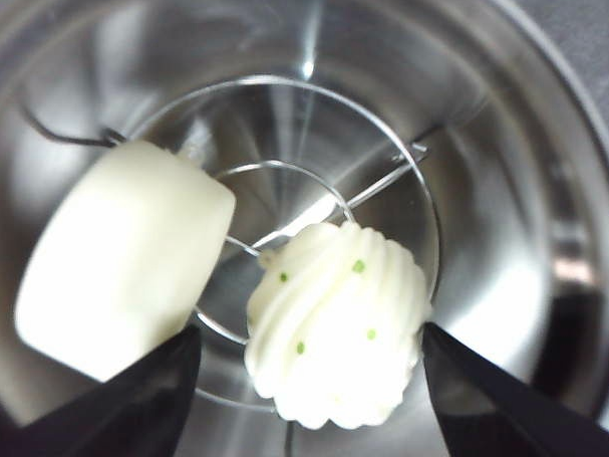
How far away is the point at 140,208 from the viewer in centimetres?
10.7

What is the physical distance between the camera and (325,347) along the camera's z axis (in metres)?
0.113

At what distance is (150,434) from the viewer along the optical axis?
0.094 m

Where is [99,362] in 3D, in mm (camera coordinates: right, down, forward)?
(-49, 32, 109)

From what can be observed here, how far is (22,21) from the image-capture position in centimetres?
12.1

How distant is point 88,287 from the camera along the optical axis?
0.104m

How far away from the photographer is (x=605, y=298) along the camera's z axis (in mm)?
137

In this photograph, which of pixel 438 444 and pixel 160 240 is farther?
pixel 438 444

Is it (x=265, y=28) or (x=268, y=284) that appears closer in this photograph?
(x=268, y=284)

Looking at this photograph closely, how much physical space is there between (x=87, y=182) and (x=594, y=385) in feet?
0.493

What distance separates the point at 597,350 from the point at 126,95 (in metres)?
0.167

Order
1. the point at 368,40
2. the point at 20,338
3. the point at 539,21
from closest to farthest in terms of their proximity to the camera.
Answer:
the point at 20,338 < the point at 368,40 < the point at 539,21

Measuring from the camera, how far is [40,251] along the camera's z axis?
0.341 ft

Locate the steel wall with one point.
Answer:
(544, 192)

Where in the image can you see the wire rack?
(382, 185)

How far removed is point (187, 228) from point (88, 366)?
0.040 metres

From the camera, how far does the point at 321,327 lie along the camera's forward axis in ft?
0.372

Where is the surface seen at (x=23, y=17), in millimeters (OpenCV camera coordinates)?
(-75, -56, 121)

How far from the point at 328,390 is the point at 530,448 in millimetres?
53
